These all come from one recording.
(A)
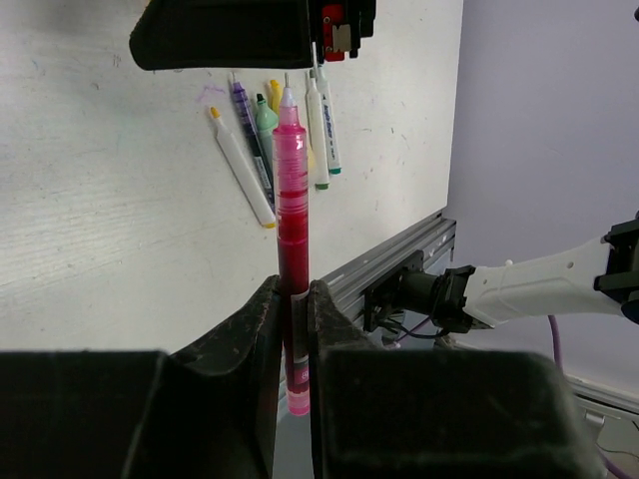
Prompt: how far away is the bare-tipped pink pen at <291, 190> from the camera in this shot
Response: 112 mm.

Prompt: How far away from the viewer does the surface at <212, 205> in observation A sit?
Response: 292 mm.

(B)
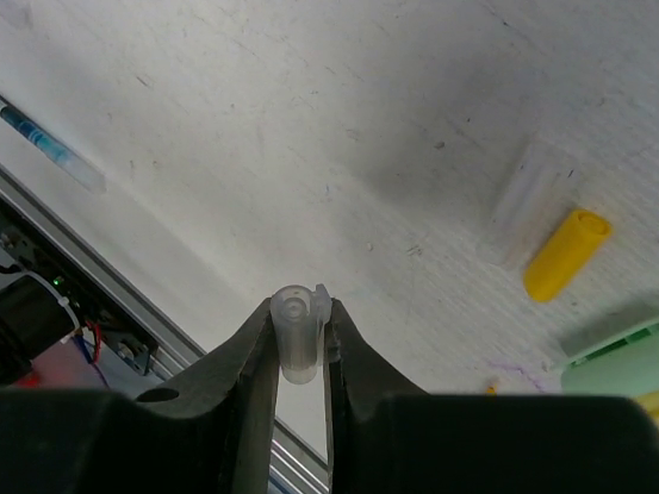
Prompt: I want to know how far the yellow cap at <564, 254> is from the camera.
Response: 140 mm.

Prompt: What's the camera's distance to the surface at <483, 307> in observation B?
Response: 178 mm.

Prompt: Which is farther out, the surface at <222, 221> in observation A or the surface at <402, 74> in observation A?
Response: The surface at <402, 74> in observation A.

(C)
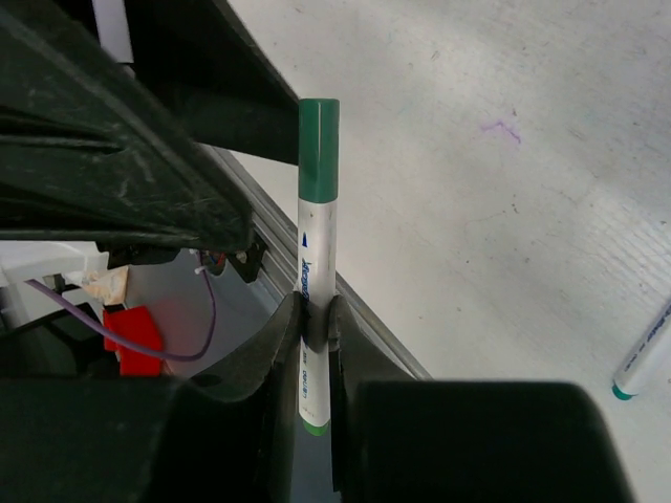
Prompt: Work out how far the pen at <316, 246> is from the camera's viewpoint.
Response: 132 mm.

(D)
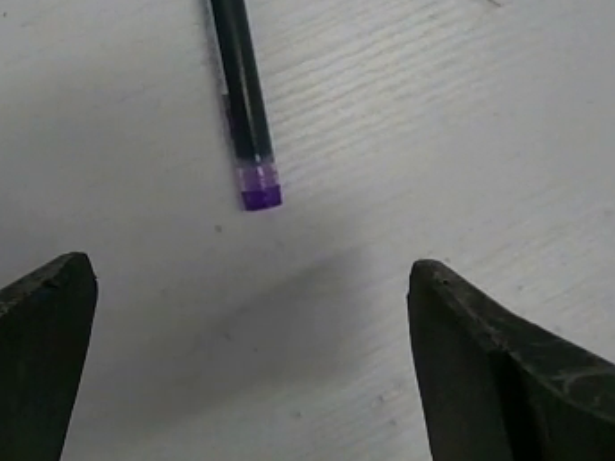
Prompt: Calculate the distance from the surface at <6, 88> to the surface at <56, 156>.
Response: 19 mm.

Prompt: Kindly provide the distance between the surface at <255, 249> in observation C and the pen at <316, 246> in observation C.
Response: 361 mm.

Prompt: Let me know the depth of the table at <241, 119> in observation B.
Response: 193 mm.

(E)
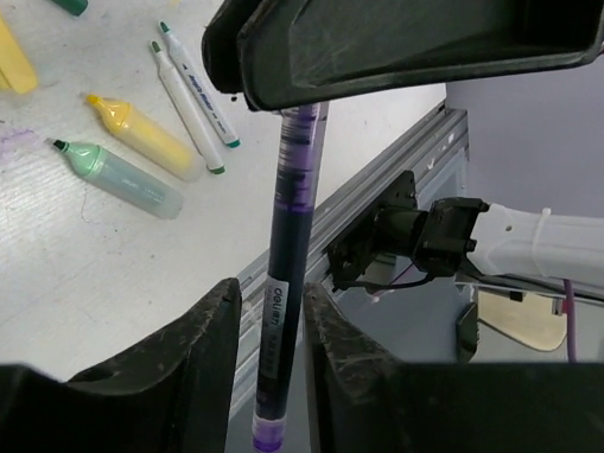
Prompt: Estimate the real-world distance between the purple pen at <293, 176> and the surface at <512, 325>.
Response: 1967 mm.

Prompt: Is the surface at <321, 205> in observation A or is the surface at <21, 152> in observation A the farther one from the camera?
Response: The surface at <321, 205> in observation A.

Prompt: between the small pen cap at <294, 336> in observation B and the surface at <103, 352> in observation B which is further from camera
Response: The surface at <103, 352> in observation B.

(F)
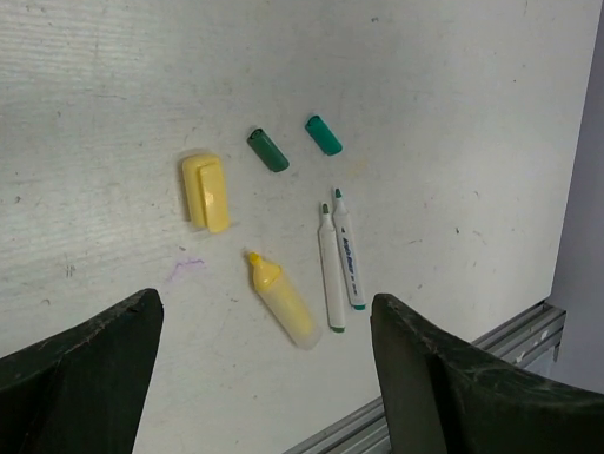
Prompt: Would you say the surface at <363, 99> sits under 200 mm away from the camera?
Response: No.

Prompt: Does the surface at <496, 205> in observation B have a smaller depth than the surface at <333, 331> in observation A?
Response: No.

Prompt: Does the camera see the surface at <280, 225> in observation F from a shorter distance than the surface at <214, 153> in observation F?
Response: No.

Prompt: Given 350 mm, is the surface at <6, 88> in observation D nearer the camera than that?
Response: Yes.

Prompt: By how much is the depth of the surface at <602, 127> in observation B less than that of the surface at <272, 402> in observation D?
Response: 57 mm.

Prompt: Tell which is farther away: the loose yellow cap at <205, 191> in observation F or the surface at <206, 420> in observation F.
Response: The surface at <206, 420> in observation F.

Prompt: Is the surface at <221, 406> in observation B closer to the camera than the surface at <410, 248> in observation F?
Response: Yes.

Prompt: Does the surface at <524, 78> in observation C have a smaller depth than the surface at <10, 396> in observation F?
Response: No.

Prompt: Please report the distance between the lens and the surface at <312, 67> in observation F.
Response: 319 mm.

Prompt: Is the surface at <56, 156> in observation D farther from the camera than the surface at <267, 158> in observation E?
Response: No.

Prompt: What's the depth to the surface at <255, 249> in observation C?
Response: 482 mm.

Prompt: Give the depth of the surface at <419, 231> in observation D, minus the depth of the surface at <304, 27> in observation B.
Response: 27 mm.

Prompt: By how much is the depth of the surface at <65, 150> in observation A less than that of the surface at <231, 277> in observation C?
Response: 354 mm.

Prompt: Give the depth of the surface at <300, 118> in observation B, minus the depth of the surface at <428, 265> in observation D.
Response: 36 mm.

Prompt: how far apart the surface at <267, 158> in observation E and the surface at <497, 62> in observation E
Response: 347 mm.

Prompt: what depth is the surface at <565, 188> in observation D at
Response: 187 mm.

